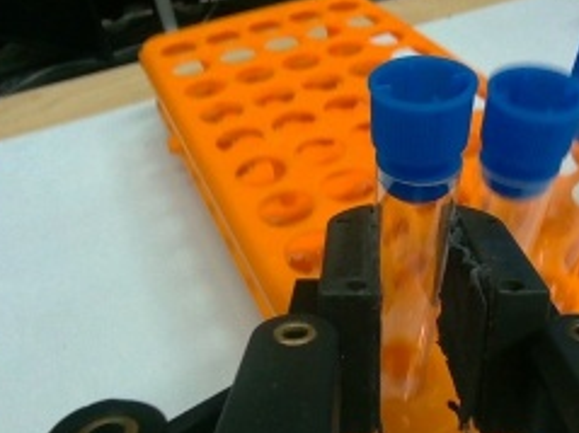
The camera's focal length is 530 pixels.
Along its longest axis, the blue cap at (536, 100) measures 0.7 inches.
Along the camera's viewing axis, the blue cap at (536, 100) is 2.8 inches out.
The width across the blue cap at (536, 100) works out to 0.5 inches.
